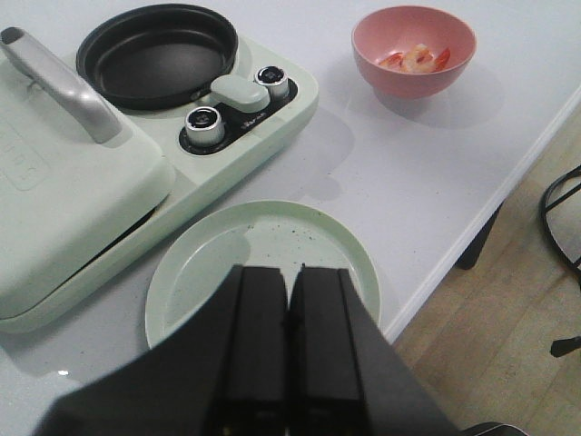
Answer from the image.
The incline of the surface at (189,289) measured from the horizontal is 2 deg.
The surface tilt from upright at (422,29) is 28 deg.
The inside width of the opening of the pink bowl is 12.8 centimeters.
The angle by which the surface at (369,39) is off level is 63 deg.
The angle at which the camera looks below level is 55 deg.
